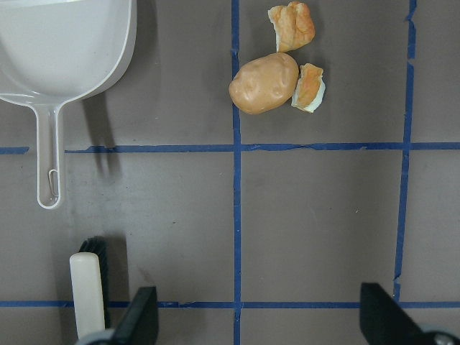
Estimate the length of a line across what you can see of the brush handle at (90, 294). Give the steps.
True size ≈ 3.7 cm
Opposite edges: (73, 296), (101, 293)
Size in the image = √((101 - 73)² + (296 - 293)²) = 28 px
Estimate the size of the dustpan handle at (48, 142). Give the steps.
True size ≈ 12.8 cm
Opposite edges: (47, 104), (52, 209)
Size in the image = √((52 - 47)² + (209 - 104)²) = 105 px
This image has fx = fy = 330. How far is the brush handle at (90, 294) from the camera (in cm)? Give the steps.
Depth = focal length × true size / size in the image = 330 × 3.7 / 28 = 43.6 cm
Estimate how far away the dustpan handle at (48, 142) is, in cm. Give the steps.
Depth = focal length × true size / size in the image = 330 × 12.8 / 105 = 40.2 cm
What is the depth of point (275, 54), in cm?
42.4
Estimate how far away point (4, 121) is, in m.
0.480
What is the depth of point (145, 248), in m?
0.500
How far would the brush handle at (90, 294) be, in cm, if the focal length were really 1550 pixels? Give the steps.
Depth = focal length × true size / size in the image = 1550 × 3.7 / 28 = 204.8 cm
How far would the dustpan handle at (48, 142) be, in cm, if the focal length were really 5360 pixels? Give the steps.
Depth = focal length × true size / size in the image = 5360 × 12.8 / 105 = 653.4 cm
